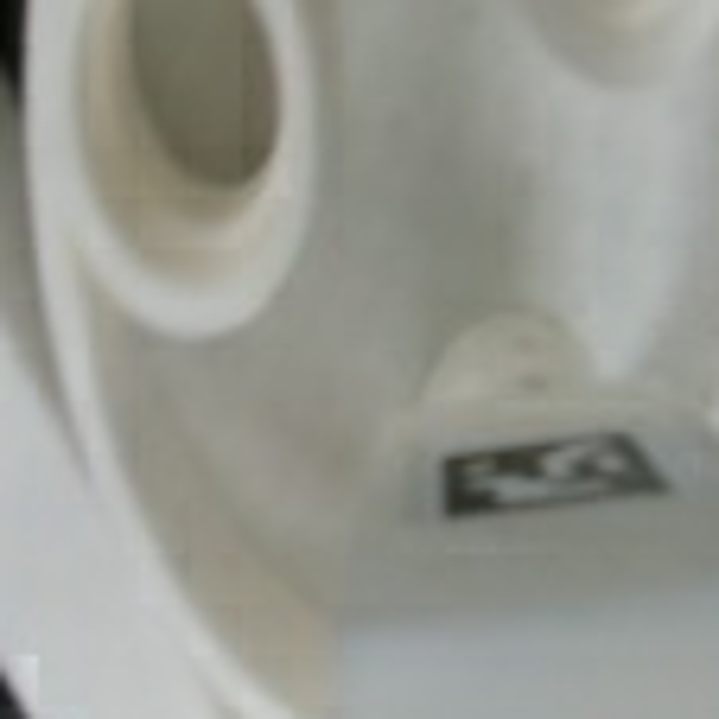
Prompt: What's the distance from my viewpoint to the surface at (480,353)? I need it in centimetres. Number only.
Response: 14.5

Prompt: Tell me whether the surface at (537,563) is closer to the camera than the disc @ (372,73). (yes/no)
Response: yes

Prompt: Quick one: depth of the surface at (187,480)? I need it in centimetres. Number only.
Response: 14.3

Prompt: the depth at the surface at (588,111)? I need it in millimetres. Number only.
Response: 139

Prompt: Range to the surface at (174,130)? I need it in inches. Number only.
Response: 5.6

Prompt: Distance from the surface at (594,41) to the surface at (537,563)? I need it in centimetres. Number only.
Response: 7.1

